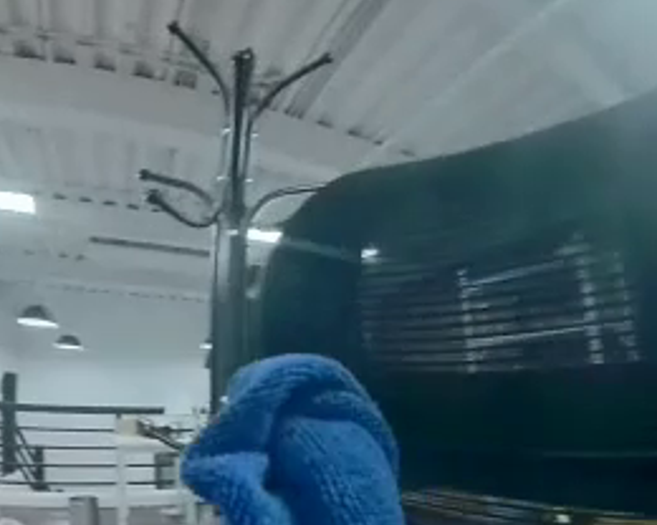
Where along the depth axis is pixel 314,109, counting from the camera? 263 centimeters
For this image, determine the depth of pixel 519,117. 252 centimeters
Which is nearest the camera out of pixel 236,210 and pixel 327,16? pixel 236,210
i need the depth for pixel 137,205 386 centimeters
